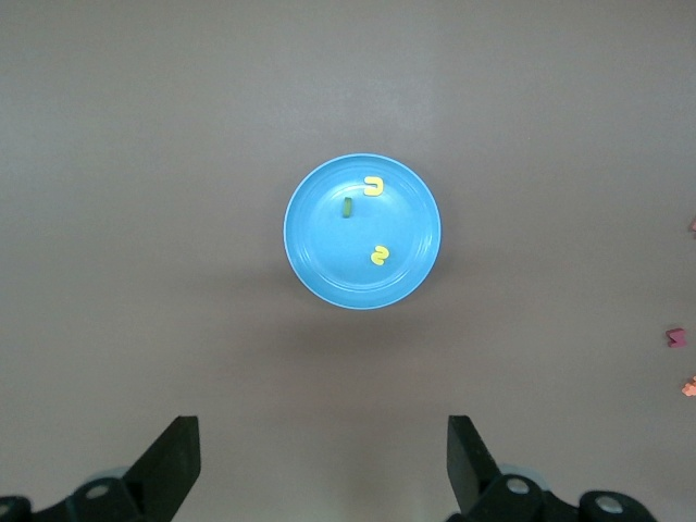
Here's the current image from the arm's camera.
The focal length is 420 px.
Depth check: which is nearer the camera, the spot at pixel (247, 72) or the spot at pixel (434, 462)?
Answer:
spot at pixel (247, 72)
what is distance of the spot at pixel (123, 471) to the camera
Answer in mm. Roughly is fine.
Answer:
631
The spot at pixel (535, 262) and the spot at pixel (184, 468): which one is nearer to the camera?
Answer:
spot at pixel (184, 468)
Please report the distance between the lens and the spot at pixel (257, 90). Answer in mm. Roughly is fine.
Answer:
520
Can you tell how far the spot at pixel (376, 290) is from the camera? Answer in mm. Roughly is fine.
Answer:
559
Say how far the spot at pixel (184, 468) is from the spot at pixel (247, 72). Answer in mm. Roughly is fine.
Answer:
492
Tell me how far it is between the spot at pixel (257, 90) and the spot at pixel (434, 462). Answer in mm. Roughly is fine.
Answer:
574
